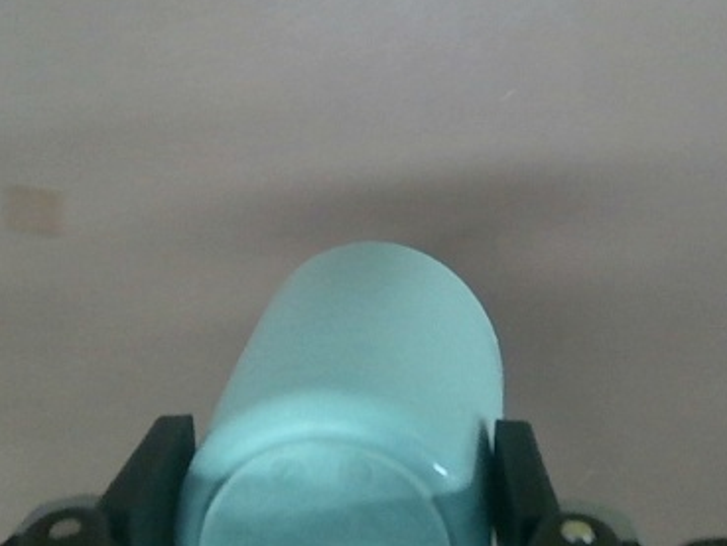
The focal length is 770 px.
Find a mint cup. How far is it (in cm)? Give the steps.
Pixel: (335, 521)
Edge pixels: (207, 437), (488, 461)
Size in the image = sqrt((488 - 207)**2 + (461 - 437)**2) = 282 px
Real size ~ 4.9 cm
Distance from the camera = focal length * real size / size in the image = 770 * 4.9 / 282 = 13.4 cm
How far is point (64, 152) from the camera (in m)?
0.37
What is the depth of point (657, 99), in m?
0.35
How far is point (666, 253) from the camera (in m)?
0.36
